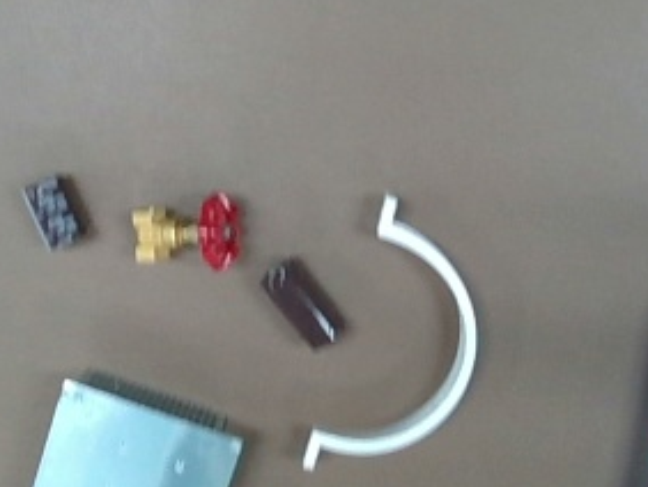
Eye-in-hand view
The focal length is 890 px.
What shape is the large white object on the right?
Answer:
A half-circle with bent ends
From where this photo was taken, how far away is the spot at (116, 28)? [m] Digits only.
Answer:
0.607
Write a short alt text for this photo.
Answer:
Assorted small parts on a brown surface
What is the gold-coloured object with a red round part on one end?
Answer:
It is a brass valve with a red handwheel.
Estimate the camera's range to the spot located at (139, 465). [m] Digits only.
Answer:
0.618
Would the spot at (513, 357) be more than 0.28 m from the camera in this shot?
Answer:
yep
